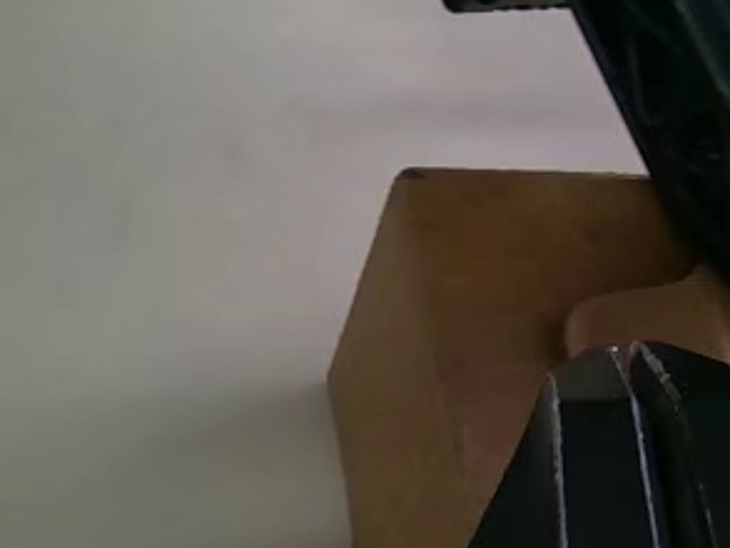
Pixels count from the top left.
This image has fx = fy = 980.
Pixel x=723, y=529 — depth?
Approx. 6.2cm.
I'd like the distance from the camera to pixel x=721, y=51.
Approx. 12.5cm.
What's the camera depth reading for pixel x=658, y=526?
Approx. 6.5cm.
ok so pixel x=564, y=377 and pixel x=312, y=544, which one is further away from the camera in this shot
Pixel x=312, y=544.
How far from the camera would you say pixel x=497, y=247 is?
Approx. 13.1cm.
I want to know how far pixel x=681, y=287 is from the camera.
Approx. 12.8cm.
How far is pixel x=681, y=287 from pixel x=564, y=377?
Approx. 4.6cm.
